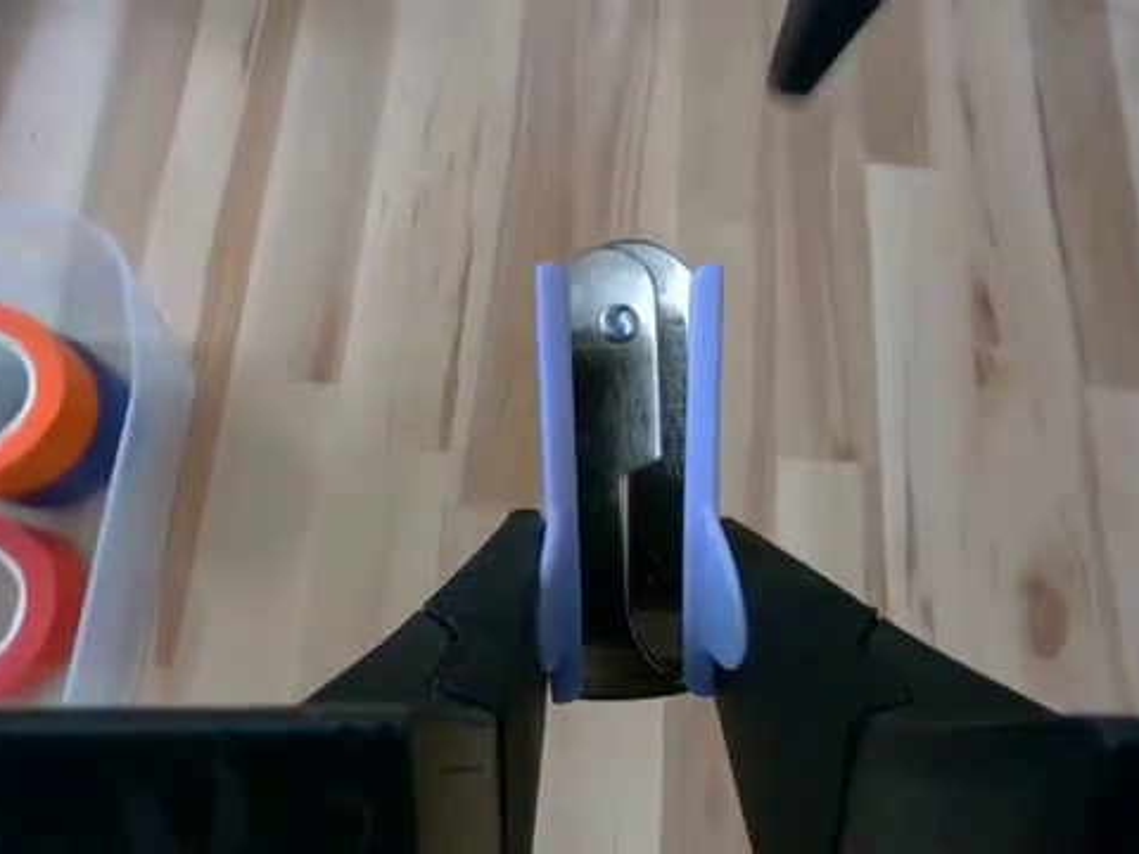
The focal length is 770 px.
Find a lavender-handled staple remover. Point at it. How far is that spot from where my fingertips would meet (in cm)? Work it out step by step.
Where the fingertips would meet: at (629, 568), depth ~ 11.0 cm
Lavender-handled staple remover: at (639, 606), depth ~ 9.4 cm
Forward = object depth - fingertip depth = 9.4 - 11.0 = -1.6 cm
Right of the fingertips ~ 0.0 cm
Down from the fingertips ~ 0.2 cm
Distance = sqrt(forward**2 + right**2 + down**2) = sqrt((-1.6)**2 + 0.0**2 + 0.2**2) = 1.6 cm
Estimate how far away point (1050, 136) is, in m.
0.379
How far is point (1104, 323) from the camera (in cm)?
35.2
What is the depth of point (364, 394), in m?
0.311
